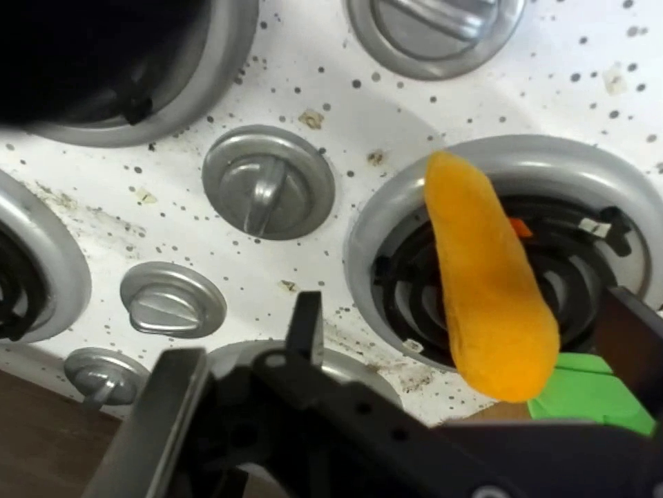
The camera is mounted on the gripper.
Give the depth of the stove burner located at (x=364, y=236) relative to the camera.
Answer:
From the viewpoint of this photo, the stove burner located at (x=364, y=236) is 208 mm away.
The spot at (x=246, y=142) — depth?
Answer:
Along the camera's viewing axis, the spot at (x=246, y=142) is 191 mm out.
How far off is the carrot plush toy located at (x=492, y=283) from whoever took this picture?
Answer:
Relative to the camera, the carrot plush toy located at (x=492, y=283) sits at a depth of 153 mm.
